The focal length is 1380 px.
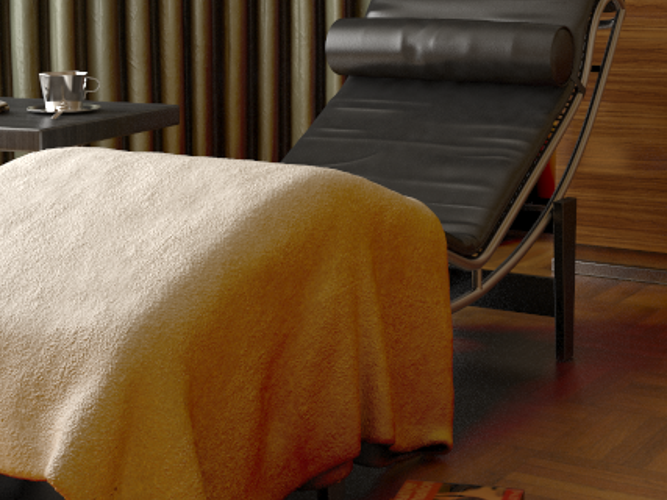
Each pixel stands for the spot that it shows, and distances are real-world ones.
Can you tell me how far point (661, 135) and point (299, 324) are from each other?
68.8 inches

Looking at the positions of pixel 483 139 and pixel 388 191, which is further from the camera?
pixel 483 139

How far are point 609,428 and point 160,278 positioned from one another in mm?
995

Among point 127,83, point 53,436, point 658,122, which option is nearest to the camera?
point 53,436

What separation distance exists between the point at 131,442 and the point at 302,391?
0.34m

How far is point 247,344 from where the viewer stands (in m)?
1.93

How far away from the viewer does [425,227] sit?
91.8 inches

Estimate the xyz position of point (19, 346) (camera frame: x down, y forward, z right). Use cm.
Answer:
(12, 185, -40)

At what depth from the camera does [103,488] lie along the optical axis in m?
1.74

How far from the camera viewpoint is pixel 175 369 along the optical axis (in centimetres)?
180

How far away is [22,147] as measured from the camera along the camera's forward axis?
2613 mm

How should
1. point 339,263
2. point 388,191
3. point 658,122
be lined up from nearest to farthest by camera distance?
point 339,263
point 388,191
point 658,122

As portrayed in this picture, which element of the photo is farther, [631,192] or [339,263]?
[631,192]

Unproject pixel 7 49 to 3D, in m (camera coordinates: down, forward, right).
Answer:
(-0.54, 3.76, -0.88)

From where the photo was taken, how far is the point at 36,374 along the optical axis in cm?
182

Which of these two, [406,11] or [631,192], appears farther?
[631,192]

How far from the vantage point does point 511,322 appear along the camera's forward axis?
322 centimetres

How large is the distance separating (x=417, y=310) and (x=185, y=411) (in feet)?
2.00

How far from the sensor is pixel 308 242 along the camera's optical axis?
203 centimetres

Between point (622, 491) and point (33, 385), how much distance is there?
940mm

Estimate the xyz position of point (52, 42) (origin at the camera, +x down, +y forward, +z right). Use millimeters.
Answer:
(-553, 3711, -747)

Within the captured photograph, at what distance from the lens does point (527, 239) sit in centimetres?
275

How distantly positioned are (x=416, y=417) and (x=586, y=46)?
3.36 ft
